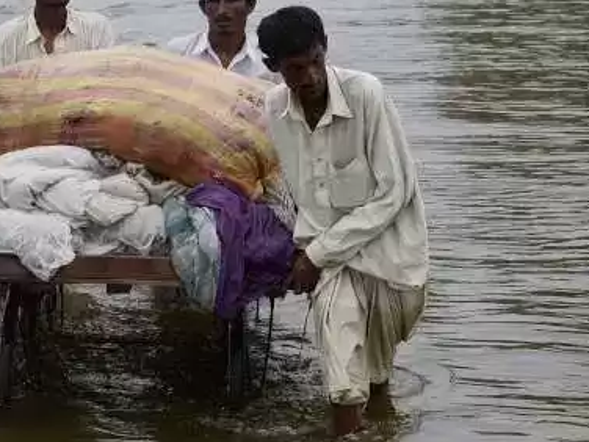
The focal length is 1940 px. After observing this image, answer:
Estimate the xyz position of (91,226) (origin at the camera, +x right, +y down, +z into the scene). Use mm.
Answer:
(-593, 16, 5647)

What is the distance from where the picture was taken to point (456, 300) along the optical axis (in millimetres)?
7660

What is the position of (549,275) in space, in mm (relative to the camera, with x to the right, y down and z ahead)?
(1031, 219, 7949)

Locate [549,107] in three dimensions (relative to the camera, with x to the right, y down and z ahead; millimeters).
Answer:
(1517, -679, 11668)

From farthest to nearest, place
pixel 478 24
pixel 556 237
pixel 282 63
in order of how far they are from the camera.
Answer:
1. pixel 478 24
2. pixel 556 237
3. pixel 282 63

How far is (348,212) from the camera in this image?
5.62m

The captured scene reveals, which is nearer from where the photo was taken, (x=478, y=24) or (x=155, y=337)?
(x=155, y=337)

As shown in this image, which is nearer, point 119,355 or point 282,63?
point 282,63

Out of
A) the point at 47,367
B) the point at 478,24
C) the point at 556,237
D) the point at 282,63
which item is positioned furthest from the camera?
the point at 478,24

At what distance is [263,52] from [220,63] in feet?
4.18

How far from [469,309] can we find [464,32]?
7589 mm

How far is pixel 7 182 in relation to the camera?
575 cm

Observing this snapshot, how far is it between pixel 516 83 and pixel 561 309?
5.18 metres

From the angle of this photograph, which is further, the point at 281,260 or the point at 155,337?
the point at 155,337

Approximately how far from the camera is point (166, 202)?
5.74m

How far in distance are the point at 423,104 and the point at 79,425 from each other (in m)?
6.02

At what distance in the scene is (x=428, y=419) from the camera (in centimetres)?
624

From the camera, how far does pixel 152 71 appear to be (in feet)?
19.6

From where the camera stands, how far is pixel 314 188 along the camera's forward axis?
18.4 feet

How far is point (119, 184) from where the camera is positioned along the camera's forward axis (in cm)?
574

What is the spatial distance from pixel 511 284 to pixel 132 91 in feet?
8.08

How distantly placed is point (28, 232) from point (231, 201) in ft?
1.97

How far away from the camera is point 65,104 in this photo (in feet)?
19.5
